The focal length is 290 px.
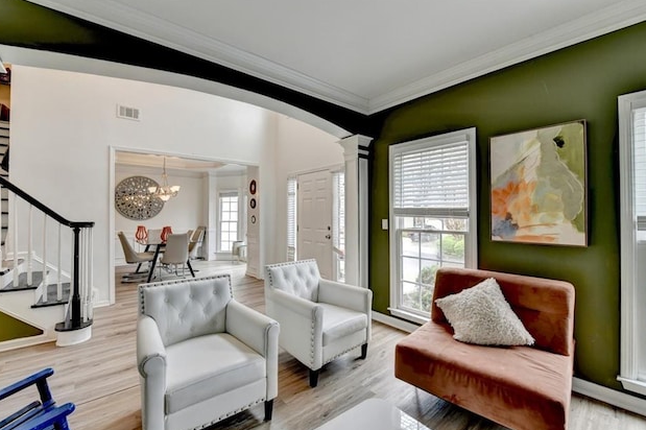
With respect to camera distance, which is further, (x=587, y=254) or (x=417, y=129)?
(x=417, y=129)

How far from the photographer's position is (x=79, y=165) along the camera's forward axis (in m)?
3.99

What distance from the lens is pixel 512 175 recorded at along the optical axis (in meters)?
2.41

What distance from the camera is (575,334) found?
2174 mm

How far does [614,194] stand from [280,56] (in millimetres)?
2691

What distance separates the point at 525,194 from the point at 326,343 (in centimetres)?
195

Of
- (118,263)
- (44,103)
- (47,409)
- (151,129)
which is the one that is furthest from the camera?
(118,263)

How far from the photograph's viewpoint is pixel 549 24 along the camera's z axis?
2.14 meters

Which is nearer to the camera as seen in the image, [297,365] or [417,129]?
[297,365]

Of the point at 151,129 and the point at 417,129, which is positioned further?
the point at 151,129

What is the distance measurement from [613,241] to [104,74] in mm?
3778

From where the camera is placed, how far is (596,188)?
206 centimetres

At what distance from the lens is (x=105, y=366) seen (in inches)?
96.9

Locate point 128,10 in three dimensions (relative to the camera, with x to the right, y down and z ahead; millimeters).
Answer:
(-1283, -1346, 1935)

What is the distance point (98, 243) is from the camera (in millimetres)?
4067

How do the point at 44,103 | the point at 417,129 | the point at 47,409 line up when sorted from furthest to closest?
the point at 44,103 → the point at 417,129 → the point at 47,409

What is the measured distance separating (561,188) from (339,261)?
294 cm

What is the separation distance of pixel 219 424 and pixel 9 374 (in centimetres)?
198

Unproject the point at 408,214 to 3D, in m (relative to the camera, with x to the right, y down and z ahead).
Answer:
(0.92, 0.00, 3.19)

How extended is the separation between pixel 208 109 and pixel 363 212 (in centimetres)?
346

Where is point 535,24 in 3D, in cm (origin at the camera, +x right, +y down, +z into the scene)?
(154, -138, 215)

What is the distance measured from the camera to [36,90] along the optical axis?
3720 millimetres

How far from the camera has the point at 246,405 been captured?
1.70 m
